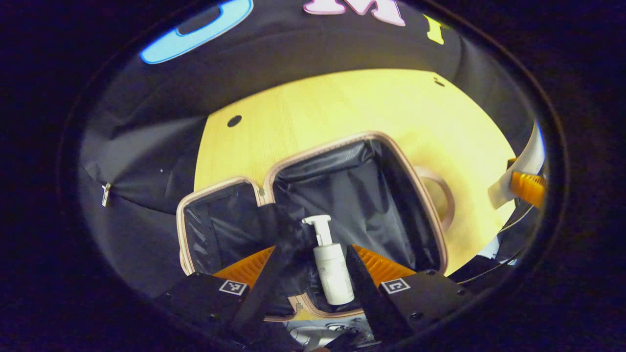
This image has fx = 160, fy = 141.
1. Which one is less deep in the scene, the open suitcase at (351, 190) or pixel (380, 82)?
open suitcase at (351, 190)
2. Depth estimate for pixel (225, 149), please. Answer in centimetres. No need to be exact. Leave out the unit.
38
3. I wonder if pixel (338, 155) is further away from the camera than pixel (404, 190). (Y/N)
Y
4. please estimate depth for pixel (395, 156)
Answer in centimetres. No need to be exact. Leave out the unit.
22
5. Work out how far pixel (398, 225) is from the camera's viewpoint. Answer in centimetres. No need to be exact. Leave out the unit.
22
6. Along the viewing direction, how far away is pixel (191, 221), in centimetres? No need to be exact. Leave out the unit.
26
